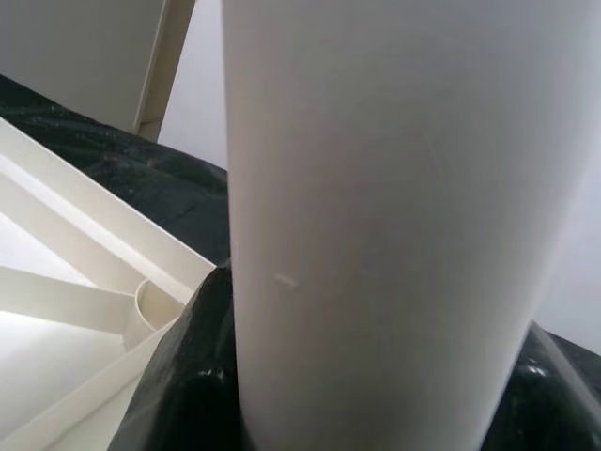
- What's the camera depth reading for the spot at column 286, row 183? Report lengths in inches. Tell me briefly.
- Looks like 2.0 inches.
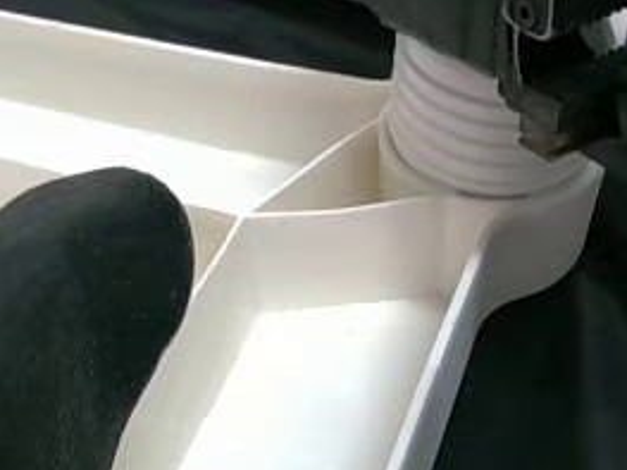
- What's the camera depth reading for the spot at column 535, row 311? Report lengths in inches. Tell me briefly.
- Looks like 9.0 inches.
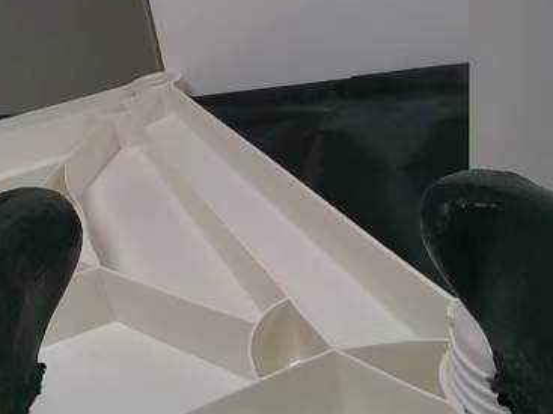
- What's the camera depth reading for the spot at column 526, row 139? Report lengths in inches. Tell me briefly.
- Looks like 5.3 inches.
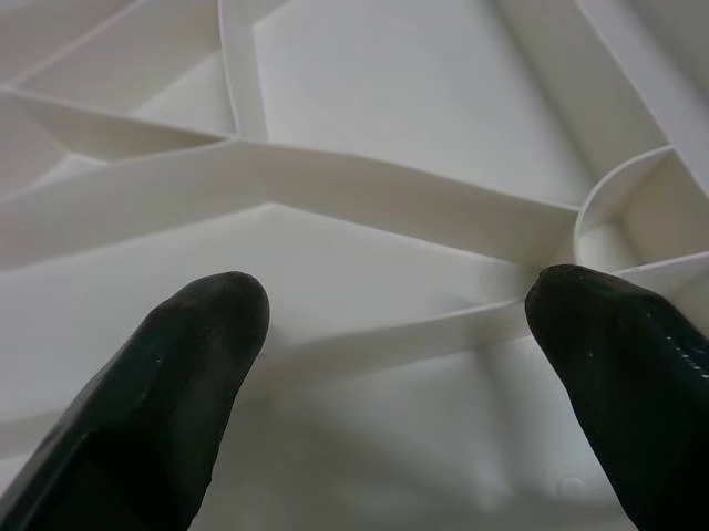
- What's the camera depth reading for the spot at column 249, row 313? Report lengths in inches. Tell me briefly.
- Looks like 3.5 inches.
